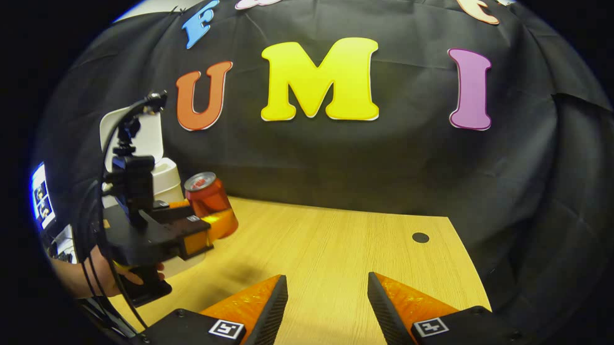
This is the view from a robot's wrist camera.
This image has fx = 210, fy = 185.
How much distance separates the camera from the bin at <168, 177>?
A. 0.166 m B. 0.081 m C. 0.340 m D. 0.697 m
C
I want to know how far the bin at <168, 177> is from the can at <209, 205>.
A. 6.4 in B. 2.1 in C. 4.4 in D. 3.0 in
A
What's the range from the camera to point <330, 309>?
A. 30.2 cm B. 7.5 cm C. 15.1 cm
A
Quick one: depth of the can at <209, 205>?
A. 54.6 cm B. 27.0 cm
B
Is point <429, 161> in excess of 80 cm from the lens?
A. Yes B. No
B
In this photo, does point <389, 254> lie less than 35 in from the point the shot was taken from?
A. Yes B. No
A
